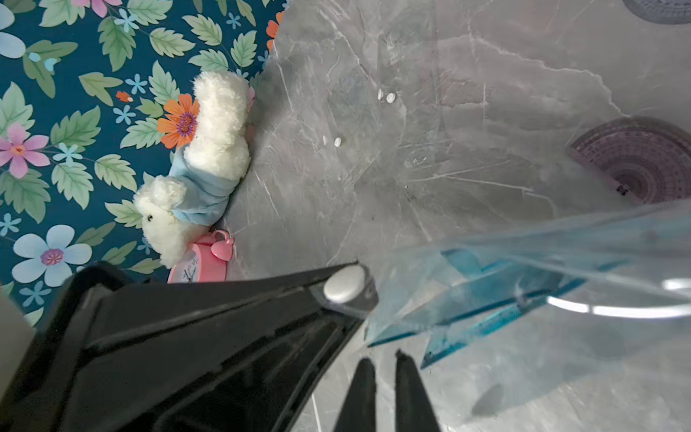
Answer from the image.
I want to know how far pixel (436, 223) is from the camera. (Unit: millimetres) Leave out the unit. 334
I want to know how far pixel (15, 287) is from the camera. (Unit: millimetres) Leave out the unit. 565
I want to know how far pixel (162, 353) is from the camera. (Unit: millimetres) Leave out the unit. 97
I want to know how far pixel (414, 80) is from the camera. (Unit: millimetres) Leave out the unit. 393
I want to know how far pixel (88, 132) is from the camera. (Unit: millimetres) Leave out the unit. 574
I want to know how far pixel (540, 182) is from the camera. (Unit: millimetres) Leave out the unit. 274
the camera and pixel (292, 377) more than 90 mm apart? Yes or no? yes
